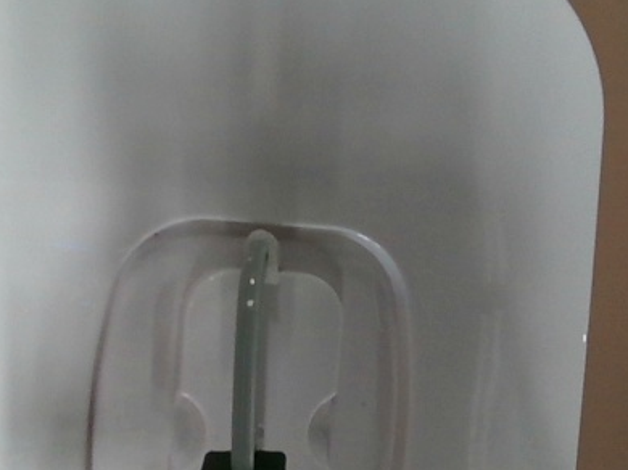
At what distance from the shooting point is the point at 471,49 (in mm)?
206

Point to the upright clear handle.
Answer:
(255, 345)

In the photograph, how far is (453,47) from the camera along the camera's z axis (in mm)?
205

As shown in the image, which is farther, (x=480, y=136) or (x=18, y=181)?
(x=480, y=136)

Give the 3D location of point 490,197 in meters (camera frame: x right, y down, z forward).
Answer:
(0.058, -0.012, 0.208)

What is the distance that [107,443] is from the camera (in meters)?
0.183

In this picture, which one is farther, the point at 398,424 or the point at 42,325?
the point at 398,424

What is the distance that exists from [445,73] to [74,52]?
11.5 cm

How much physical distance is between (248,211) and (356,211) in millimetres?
35

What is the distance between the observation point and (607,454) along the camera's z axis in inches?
16.27

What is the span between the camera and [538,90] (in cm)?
20.9

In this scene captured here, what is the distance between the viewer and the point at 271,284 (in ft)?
0.640

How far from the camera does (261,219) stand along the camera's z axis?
0.197 m

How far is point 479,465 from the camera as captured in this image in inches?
8.14

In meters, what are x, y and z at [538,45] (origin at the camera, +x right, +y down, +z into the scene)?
(0.073, -0.062, 0.209)

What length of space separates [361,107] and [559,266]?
84mm

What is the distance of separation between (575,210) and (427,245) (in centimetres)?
5.0
